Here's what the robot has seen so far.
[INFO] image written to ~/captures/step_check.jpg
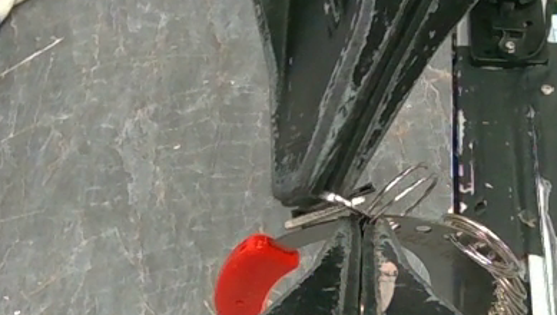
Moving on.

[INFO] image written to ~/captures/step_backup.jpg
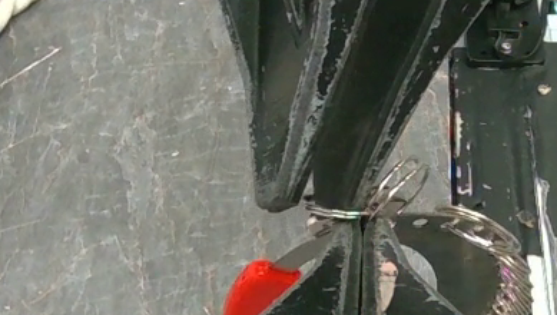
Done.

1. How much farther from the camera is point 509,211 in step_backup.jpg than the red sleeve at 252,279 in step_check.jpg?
11 in
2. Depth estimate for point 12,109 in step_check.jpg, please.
About 23 in
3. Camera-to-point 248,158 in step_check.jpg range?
About 20 in
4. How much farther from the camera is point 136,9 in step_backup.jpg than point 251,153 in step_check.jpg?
5 in
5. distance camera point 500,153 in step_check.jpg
About 19 in
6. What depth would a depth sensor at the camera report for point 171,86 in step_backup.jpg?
About 23 in
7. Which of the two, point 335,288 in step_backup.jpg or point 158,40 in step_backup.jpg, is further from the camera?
Point 158,40 in step_backup.jpg
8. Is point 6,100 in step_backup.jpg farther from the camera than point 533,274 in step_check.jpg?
Yes
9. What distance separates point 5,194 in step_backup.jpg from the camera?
About 21 in
